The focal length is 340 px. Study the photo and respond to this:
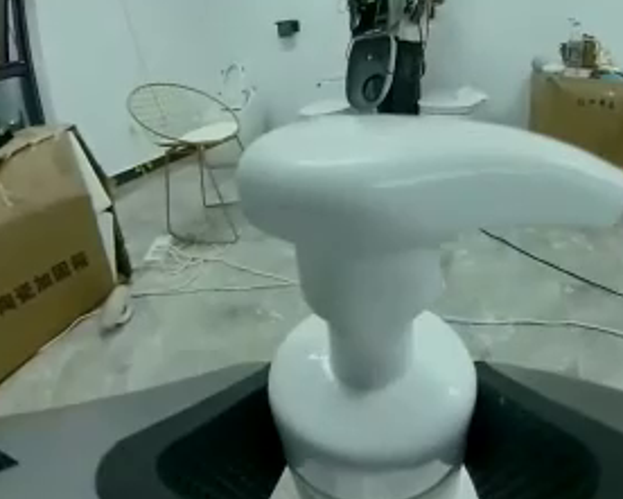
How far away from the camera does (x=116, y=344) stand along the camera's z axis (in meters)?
1.09

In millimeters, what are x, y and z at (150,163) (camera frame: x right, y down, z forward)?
(-1442, -713, 2877)

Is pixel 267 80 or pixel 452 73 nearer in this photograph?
pixel 452 73

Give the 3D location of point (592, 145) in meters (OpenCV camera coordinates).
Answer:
(1.384, -0.483, 1.264)

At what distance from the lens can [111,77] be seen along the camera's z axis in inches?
93.61

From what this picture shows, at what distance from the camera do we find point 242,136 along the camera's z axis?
2.69 metres

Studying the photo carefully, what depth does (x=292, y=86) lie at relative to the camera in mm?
2748

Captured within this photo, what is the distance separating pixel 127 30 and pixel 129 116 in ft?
2.34

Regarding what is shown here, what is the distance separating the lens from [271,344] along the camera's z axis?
3.362ft

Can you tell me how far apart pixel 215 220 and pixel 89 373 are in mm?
1028

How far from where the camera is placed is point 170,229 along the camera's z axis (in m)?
1.79

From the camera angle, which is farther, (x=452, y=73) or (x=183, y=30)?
(x=183, y=30)

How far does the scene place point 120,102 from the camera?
2.50 m

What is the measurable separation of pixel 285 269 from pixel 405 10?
156.0cm

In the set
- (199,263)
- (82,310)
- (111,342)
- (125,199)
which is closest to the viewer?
(111,342)

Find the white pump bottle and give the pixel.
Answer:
(375, 290)

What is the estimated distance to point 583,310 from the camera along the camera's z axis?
0.86 meters

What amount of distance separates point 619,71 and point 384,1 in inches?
59.38
